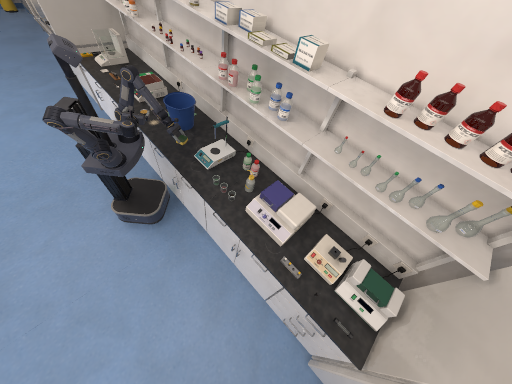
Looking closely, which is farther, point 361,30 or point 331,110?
point 331,110

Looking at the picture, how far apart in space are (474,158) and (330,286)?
100.0 cm

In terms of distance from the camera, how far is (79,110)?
1.321 metres

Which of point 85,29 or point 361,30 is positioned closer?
point 361,30

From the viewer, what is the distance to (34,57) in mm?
3694

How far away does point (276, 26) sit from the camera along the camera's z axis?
1.215 m

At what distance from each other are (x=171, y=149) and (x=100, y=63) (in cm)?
173.0

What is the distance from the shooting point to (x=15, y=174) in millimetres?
2265

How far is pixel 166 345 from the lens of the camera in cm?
161.0

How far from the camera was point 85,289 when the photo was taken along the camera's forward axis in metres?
1.740

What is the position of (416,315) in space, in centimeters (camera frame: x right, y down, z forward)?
(88.8, 68.3, 107.8)

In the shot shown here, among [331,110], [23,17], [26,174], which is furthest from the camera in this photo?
[23,17]

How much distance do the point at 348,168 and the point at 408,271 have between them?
85.5 centimetres

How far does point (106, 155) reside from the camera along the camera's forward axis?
1301mm

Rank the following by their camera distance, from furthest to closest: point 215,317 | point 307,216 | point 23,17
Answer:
point 23,17, point 215,317, point 307,216

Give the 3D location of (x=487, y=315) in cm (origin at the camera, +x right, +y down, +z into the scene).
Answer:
(92.2, 49.2, 77.6)

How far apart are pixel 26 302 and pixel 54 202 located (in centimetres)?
101.0

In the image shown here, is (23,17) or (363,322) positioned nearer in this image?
(363,322)

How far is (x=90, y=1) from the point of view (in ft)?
7.625

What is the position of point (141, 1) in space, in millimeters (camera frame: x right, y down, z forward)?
(-1245, -2072, 2119)

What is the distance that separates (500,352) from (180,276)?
2040 millimetres

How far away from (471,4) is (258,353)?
2396 millimetres

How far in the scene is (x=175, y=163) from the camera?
1.699 m
